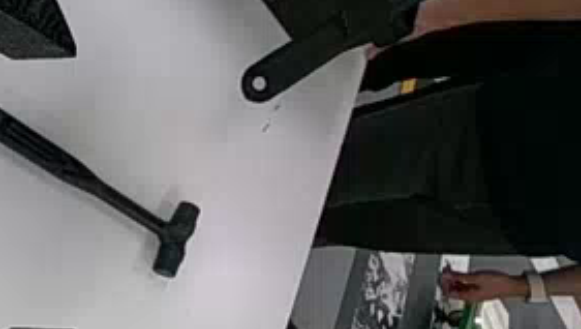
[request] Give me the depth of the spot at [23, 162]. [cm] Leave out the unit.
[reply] 32.0
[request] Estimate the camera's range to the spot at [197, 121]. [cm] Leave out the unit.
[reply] 46.6
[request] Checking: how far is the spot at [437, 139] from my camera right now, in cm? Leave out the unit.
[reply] 83.5
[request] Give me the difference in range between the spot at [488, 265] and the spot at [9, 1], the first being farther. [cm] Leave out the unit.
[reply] 344.1
